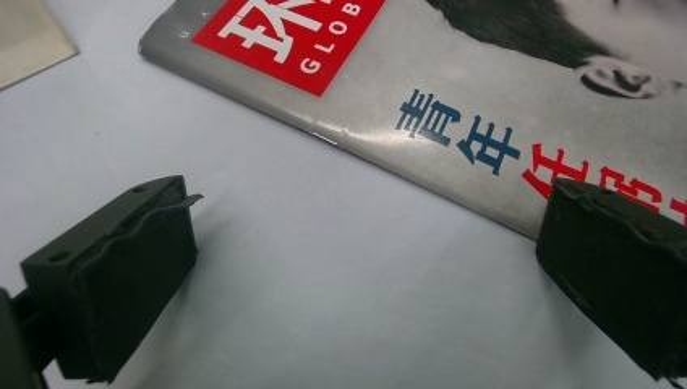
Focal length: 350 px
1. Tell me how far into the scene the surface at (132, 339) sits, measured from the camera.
6.4 cm
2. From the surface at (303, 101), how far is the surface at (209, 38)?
4.2 cm
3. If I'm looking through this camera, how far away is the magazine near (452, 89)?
11.6 cm
